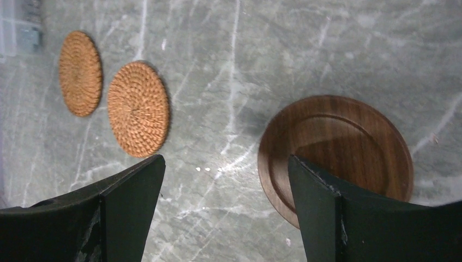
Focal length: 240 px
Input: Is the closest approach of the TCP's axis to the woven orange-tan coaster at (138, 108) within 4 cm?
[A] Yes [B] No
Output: B
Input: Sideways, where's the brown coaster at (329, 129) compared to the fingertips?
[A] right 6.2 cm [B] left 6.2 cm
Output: A
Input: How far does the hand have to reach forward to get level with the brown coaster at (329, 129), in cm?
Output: 0.9 cm
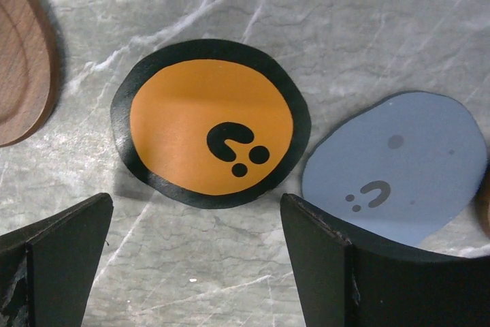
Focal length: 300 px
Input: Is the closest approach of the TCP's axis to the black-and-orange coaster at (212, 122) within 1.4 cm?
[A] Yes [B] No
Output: B
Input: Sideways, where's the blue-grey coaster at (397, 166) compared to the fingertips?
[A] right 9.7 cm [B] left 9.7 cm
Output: A
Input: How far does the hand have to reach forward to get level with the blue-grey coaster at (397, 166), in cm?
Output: 0.7 cm
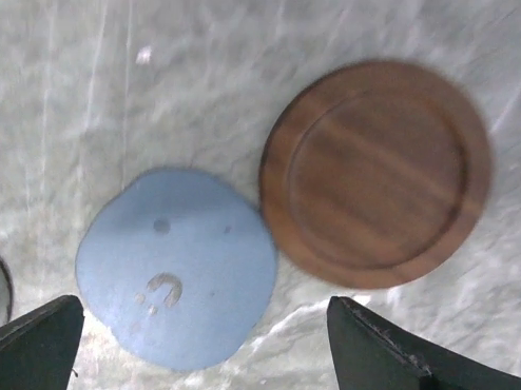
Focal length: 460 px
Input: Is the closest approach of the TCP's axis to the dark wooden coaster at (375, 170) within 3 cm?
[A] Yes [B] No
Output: B
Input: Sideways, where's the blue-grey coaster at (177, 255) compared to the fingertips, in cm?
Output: left 1.3 cm
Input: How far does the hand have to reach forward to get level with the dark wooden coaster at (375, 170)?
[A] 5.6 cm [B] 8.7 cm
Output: A
